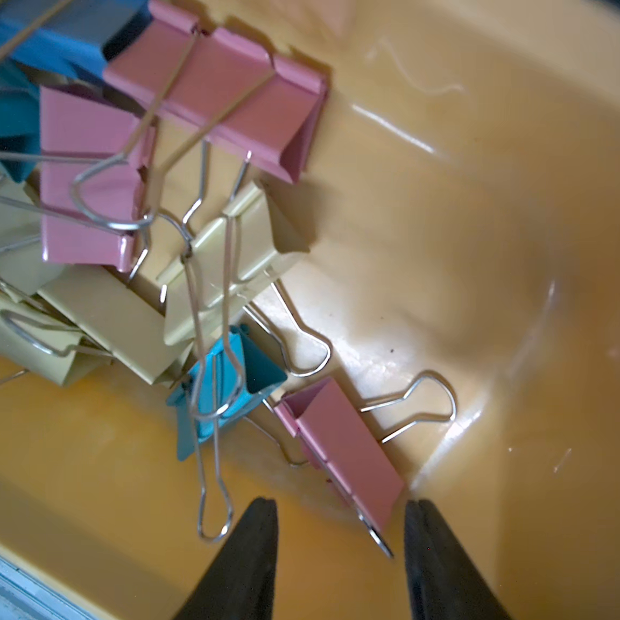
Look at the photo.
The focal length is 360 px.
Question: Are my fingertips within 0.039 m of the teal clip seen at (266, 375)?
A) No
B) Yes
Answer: A) No

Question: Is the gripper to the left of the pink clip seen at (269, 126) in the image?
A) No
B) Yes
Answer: A) No

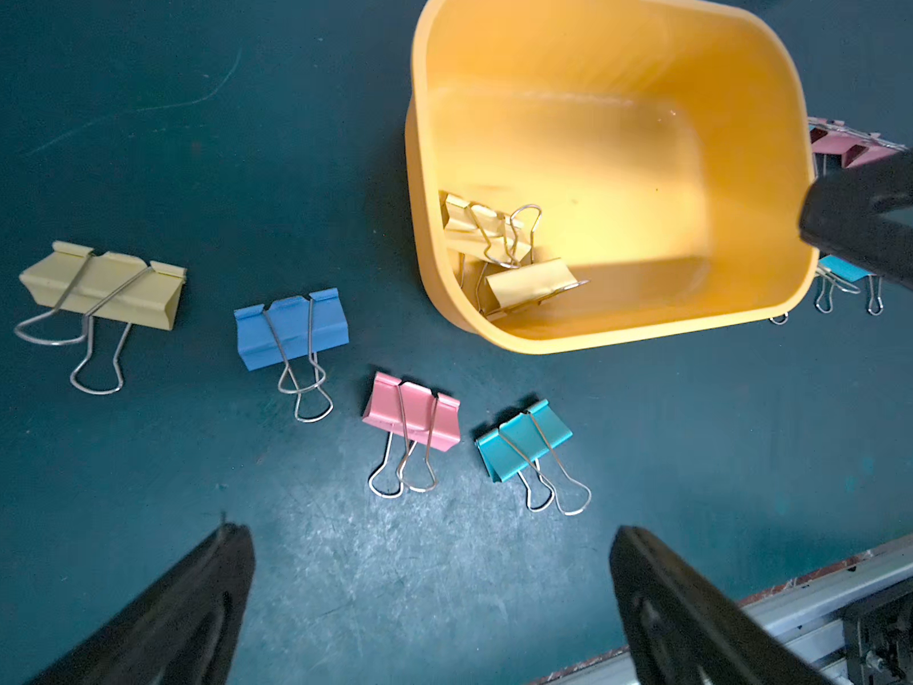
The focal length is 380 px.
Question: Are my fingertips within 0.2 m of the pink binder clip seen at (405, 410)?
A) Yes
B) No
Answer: A) Yes

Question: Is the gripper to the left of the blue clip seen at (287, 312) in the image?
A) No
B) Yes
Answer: A) No

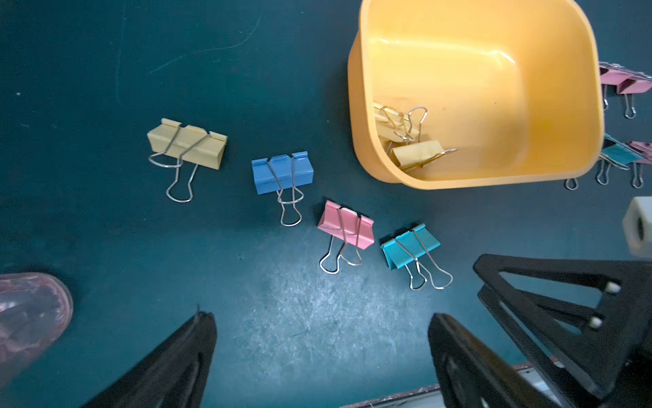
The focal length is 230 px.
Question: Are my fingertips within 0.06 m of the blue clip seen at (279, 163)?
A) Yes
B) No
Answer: B) No

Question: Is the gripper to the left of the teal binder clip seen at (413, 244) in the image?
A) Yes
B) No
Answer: A) Yes

